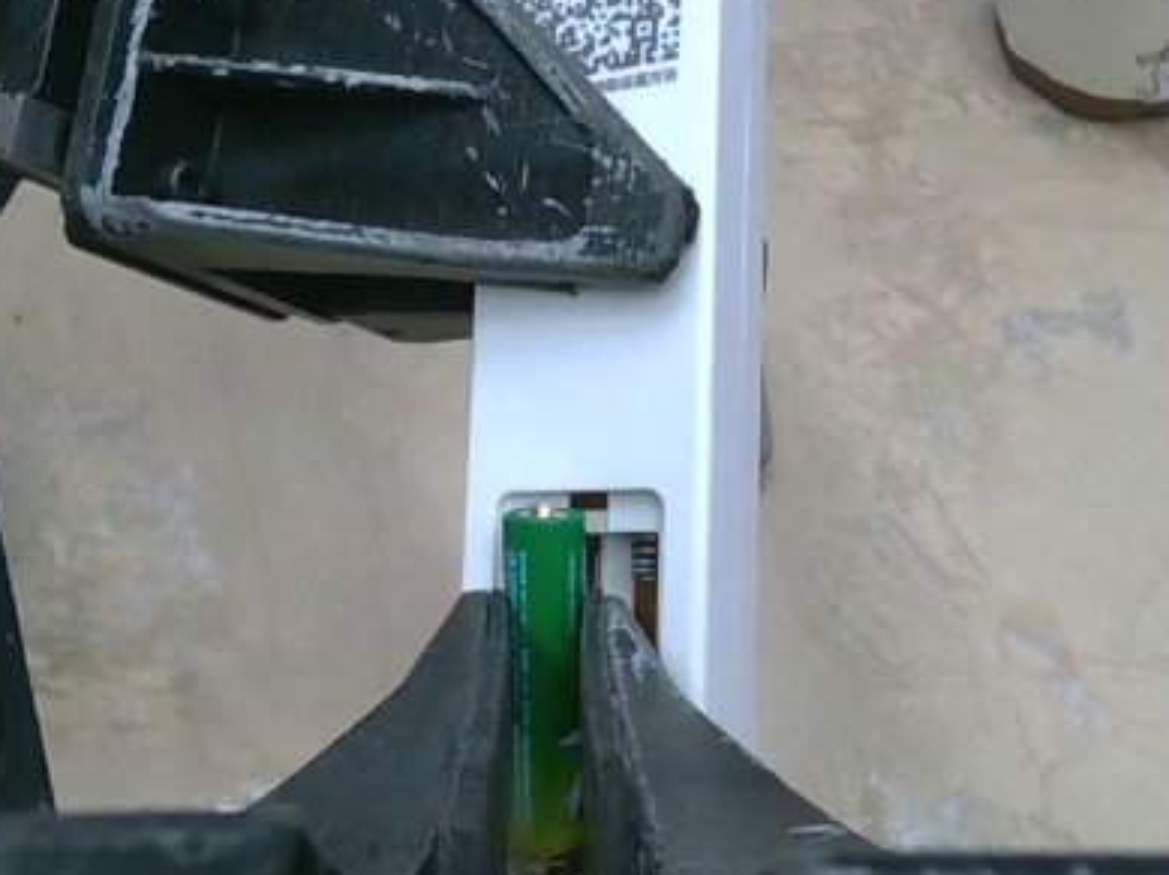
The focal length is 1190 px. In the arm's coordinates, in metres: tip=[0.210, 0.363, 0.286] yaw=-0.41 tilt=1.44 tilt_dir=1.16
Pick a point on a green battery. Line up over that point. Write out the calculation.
Green battery: at (545, 536)
Going straight down, the gripper lands at: (547, 620)
Error right in the image ~ 0.000 m
Error up in the image ~ 0.004 m
Image right, in the arm's axes = (cos(yaw), sin(yaw)) = (cos(-0.41), sin(-0.41)) = (0.917, -0.399)
Image up, in the arm's axes = (-sin(yaw), cos(yaw)) = (0.399, 0.917)
Move = error right * image right + error up * image up = 0.000 * (0.917, -0.399) + 0.004 * (0.399, 0.917) = (0.002, 0.004) m
New position = tip + move = (0.210, 0.363) + (0.002, 0.004) = (0.212, 0.367) m
Length of the move = sqrt(0.002**2 + 0.004**2) = 0.004 m
Lined up before moving (within 0.02 m)? 0.004 < 0.02, so yes
